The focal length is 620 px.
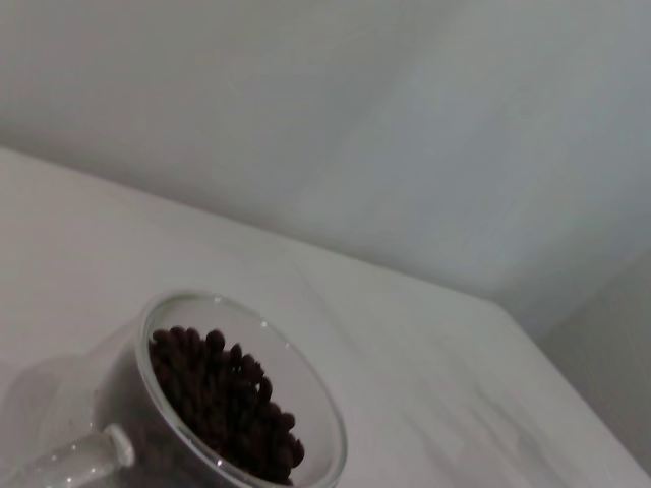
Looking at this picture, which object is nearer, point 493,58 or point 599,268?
point 493,58

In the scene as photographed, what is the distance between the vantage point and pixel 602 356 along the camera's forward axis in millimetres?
976

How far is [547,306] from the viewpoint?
3.110 feet

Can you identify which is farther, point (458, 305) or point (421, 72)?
point (458, 305)

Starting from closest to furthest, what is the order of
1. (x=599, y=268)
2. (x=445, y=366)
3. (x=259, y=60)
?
(x=259, y=60) → (x=445, y=366) → (x=599, y=268)

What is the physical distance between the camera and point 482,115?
58.1 centimetres

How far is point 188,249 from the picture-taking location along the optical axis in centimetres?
41.6

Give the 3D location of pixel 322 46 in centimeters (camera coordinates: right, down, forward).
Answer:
(0.3, -14.1, 43.6)

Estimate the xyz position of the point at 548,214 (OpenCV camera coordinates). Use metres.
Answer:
(0.281, -0.040, 0.764)

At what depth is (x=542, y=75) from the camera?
580 millimetres

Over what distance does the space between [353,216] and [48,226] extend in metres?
0.320

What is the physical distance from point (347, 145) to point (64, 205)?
0.245 meters

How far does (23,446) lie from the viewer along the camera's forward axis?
228mm

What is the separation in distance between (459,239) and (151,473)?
586 mm

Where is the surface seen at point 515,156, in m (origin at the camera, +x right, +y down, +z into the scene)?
(0.204, -0.095, 0.649)

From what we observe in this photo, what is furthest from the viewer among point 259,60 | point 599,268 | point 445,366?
point 599,268

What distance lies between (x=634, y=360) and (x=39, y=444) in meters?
0.923

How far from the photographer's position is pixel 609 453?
730mm

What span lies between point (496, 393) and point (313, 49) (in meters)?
0.384

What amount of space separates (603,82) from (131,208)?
485 millimetres

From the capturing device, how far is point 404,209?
631mm

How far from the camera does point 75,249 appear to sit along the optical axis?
33.6 centimetres
